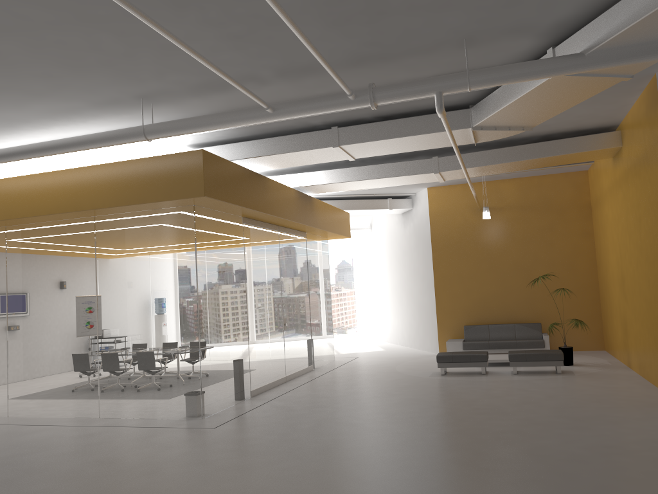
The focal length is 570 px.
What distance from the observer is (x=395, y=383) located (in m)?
11.0

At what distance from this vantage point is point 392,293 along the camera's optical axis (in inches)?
736

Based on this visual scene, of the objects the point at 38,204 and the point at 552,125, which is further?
the point at 552,125

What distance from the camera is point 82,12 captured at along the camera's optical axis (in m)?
5.26

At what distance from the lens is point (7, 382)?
9794 mm

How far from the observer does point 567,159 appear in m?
10.9

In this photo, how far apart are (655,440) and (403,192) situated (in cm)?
1061

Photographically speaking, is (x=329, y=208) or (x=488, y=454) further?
(x=329, y=208)

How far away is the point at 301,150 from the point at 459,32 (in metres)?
3.70

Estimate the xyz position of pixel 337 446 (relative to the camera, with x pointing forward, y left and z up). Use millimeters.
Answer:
(6697, -94, -2337)

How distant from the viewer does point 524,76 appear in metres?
6.13

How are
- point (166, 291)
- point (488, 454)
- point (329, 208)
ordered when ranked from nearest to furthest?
point (488, 454)
point (166, 291)
point (329, 208)

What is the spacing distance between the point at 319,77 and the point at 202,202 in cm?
283

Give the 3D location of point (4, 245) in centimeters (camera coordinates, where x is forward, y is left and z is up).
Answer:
(998, 568, 3)

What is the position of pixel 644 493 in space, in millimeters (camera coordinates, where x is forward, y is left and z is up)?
(4712, -2612, -2032)

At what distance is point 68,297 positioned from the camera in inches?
374

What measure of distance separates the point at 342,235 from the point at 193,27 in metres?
9.75

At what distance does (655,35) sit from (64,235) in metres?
8.84

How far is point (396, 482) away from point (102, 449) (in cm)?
394

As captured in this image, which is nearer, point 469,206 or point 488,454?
point 488,454

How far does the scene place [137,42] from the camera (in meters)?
5.94

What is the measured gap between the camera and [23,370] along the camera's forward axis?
970 cm

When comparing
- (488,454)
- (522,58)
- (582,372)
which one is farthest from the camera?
(582,372)
